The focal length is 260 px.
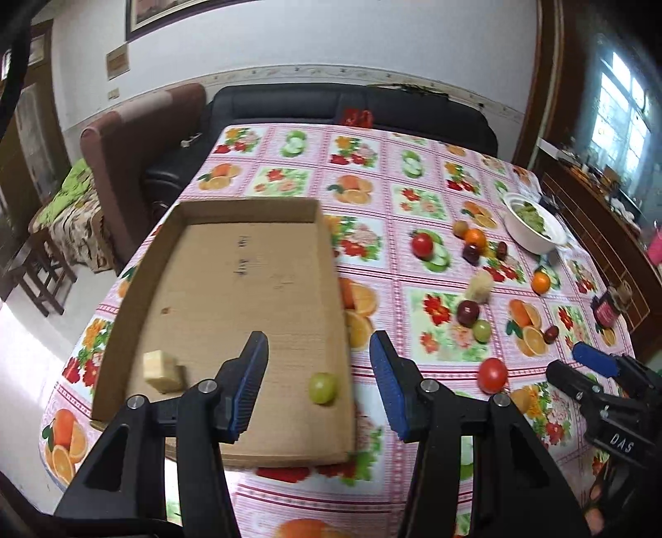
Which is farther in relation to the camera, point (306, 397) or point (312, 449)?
point (306, 397)

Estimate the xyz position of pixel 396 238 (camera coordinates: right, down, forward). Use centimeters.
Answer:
(10.8, -4.5, 34.1)

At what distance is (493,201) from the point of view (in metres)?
0.445

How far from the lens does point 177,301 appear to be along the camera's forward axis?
0.795 feet

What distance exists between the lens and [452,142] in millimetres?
1234

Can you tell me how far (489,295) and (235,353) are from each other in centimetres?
30.5

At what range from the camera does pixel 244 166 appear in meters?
0.447

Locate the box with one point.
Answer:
(166,257)

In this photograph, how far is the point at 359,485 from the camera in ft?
0.455

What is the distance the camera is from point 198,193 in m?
0.396

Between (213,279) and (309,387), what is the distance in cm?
16.1

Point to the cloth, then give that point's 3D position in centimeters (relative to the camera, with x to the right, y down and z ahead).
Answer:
[414,257], at (12.6, -1.8, 31.7)

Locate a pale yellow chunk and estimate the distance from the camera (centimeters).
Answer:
(162, 371), 16.1 centimeters

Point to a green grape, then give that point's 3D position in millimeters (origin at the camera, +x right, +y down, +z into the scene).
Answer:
[323,388], at (4, 88, 179)

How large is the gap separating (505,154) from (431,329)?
1987mm

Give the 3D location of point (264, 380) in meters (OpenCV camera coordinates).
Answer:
(-0.045, 0.091, 0.195)

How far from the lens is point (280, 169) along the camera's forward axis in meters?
0.444

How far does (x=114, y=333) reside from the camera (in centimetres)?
17.4

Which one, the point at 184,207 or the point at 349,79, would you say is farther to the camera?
the point at 349,79

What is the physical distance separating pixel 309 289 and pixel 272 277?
0.143 ft
